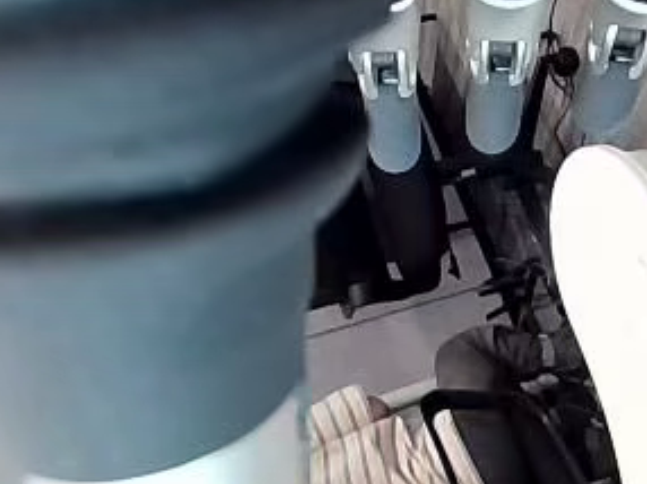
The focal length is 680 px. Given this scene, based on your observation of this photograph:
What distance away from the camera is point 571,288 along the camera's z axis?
962 mm

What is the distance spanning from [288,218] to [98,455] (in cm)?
2.6

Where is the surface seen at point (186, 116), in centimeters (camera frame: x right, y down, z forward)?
(-1.0, -0.9, 5.2)

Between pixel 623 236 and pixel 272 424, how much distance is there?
0.762m

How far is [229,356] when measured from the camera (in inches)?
2.55

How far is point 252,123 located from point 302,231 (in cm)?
1.2

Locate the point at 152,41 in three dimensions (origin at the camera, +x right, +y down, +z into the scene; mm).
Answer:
(-11, -13, 48)

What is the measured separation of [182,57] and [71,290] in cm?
2.0

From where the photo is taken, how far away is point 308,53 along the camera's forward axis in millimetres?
55

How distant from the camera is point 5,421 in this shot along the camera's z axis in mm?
65

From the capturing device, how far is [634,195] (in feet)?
2.283

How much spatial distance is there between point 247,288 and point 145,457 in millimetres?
18

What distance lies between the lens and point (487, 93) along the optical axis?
0.167 metres

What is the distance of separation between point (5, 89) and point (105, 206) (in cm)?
1.1

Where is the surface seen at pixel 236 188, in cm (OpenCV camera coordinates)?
(-0.7, -0.4, 5.8)

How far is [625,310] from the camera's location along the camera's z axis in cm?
79.0

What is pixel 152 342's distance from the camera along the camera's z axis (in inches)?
2.37

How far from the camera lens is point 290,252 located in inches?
2.52
